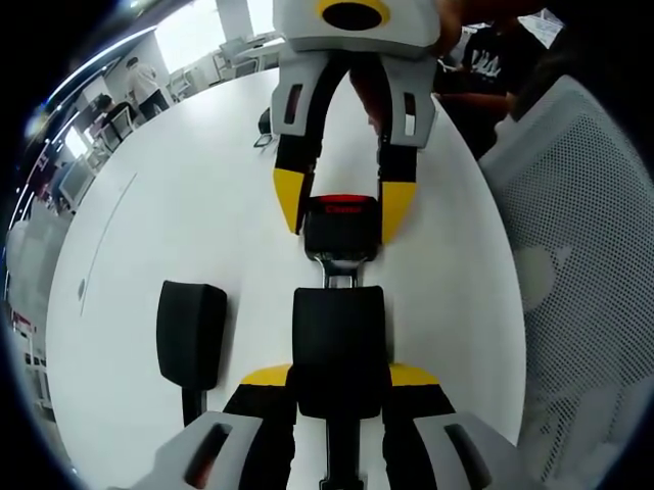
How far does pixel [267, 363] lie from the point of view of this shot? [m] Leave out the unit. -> 0.121
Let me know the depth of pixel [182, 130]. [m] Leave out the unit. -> 0.282
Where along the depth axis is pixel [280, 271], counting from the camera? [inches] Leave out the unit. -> 5.8
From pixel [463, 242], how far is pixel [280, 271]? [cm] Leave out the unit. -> 13.8
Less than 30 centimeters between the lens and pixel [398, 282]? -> yep
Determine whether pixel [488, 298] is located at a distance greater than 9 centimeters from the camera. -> yep
